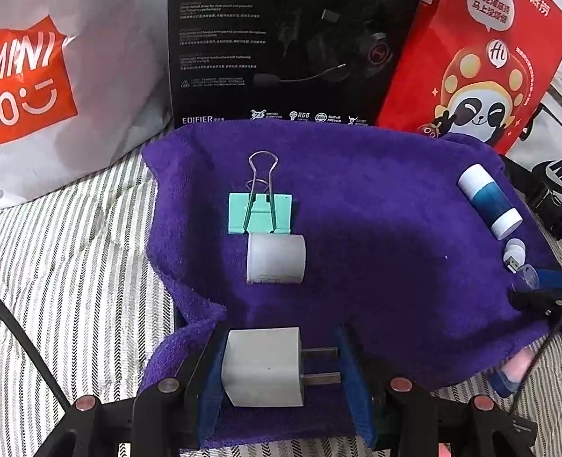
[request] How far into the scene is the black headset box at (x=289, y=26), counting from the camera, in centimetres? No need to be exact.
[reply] 19 cm.
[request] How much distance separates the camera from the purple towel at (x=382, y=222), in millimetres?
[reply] 214 mm.
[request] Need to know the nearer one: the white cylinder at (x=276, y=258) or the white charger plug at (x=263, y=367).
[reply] The white charger plug.
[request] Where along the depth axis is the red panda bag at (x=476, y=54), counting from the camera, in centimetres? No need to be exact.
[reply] 20 cm.
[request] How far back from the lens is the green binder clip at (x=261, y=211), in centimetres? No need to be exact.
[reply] 19 cm.
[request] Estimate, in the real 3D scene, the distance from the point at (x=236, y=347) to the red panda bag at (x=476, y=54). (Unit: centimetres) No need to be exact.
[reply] 32 cm.
